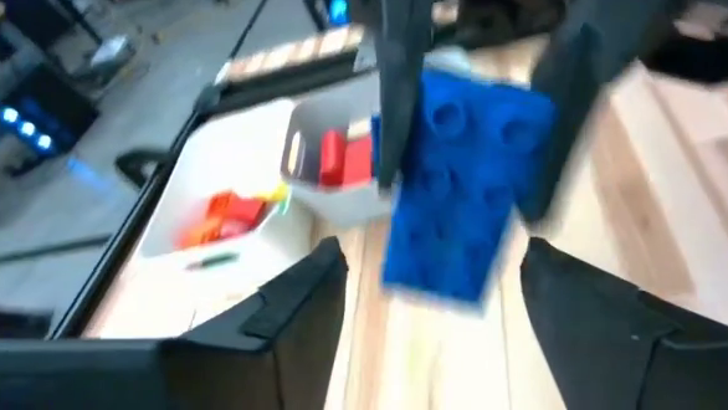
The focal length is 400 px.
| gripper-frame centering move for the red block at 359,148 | left 2 in / down 2 in |
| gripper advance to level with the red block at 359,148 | 12 in |
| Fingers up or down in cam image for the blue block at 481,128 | up |
